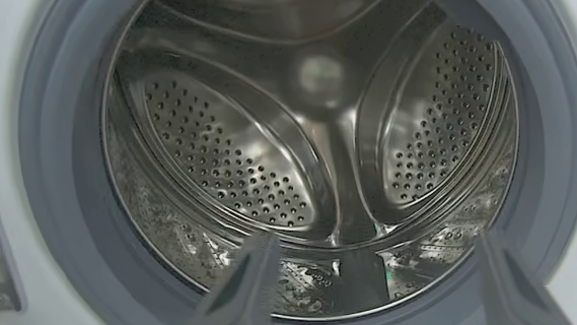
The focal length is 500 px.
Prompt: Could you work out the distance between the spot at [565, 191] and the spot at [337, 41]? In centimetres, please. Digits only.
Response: 41.1

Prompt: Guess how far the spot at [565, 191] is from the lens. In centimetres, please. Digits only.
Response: 29.0

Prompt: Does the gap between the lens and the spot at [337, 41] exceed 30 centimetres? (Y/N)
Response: Y

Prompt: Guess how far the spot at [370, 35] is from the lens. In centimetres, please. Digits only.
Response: 64.2

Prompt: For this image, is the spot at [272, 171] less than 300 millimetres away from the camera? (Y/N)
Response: N

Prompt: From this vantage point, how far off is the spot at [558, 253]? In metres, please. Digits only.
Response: 0.307

